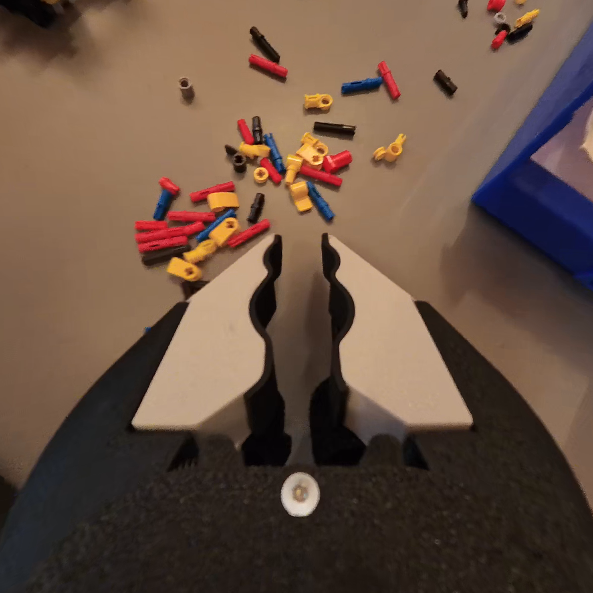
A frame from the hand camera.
What's the camera's distance to the surface at (193, 307) (millimeters)? Tell me briefly.

94 mm from the camera.

how about the surface at (277, 357), is it farther than 100 mm from the camera

yes

How much distance separates the camera from the surface at (233, 65) (millimeters)? Tell me briefly.

Maybe 179 mm.

